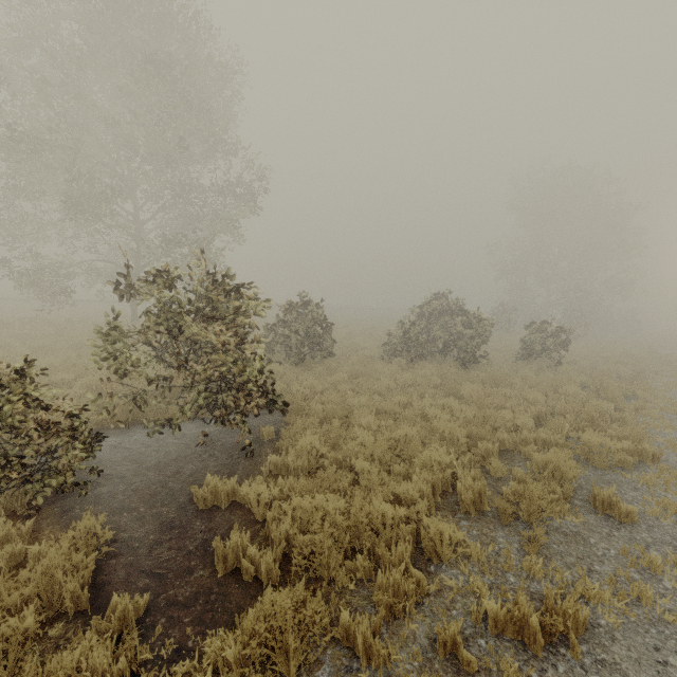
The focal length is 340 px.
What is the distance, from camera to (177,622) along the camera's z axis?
10.9 ft

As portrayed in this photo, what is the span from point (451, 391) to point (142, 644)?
10077 millimetres

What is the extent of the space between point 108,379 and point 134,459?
157cm

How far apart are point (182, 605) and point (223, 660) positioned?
0.81 m

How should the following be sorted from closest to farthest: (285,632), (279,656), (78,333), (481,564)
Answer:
(279,656) → (285,632) → (481,564) → (78,333)

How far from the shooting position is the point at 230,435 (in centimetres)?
755

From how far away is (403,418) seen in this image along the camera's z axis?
28.6ft

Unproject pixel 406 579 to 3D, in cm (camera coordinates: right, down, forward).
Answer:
(72, 254, 357)

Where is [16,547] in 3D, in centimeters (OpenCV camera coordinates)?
(-373, 242, 392)

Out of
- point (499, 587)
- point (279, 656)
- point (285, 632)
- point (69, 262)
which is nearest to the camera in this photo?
point (279, 656)

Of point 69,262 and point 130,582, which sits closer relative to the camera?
point 130,582

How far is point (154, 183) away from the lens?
64.5ft

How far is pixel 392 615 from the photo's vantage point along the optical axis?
331cm

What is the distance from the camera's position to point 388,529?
4.33 m

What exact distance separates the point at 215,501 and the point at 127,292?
4245 mm

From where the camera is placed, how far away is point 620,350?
22938mm

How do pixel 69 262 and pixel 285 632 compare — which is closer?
pixel 285 632

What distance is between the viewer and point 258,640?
2680 millimetres

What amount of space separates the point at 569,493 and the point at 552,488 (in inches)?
9.1

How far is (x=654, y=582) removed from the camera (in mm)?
3945
